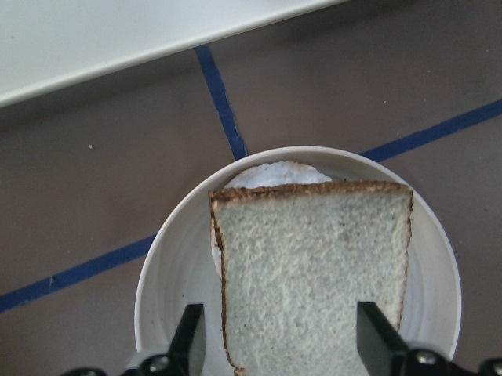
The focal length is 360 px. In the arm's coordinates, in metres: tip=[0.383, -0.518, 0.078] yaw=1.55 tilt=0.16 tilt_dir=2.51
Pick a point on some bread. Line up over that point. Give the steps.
Bread: at (314, 267)
Going straight down, the gripper lands at: (269, 298)
Error right in the picture ≈ 0.025 m
Error up in the picture ≈ 0.016 m
Picture right, in the arm's axes = (cos(yaw), sin(yaw)) = (cos(1.55), sin(1.55)) = (0.021, 1.000)
Picture up, in the arm's axes = (-sin(yaw), cos(yaw)) = (-1.000, 0.021)
Move = error right · picture right + error up · picture up = 0.025 · (0.021, 1.000) + 0.016 · (-1.000, 0.021) = (-0.015, 0.025) m
Target = tip + move = (0.383, -0.518) + (-0.015, 0.025) = (0.368, -0.493) m
Distance to move = √((-0.015)² + 0.025²) = 0.029 m
Lined up before the move (within 0.02 m)? 0.029 ≥ 0.02, so no
